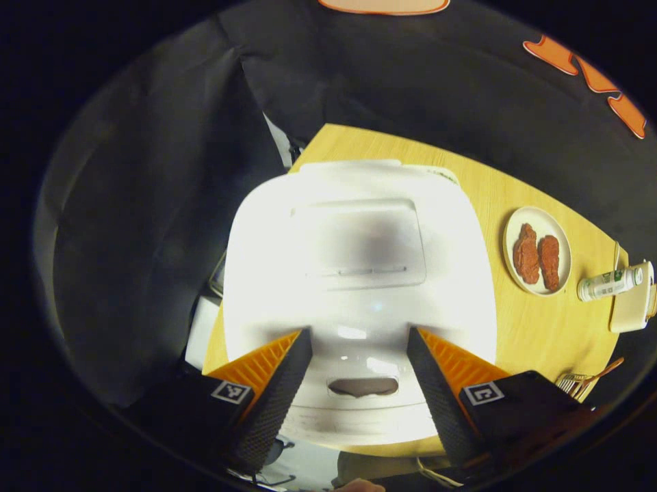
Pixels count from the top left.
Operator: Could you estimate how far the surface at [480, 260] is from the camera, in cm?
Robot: 14.9 centimeters
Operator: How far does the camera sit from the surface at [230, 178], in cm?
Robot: 72.8 centimeters
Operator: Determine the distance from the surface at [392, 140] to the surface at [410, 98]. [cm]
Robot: 14.0 centimeters
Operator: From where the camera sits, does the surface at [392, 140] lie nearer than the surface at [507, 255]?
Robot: no
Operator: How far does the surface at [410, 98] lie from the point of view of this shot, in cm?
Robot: 38.6 centimeters
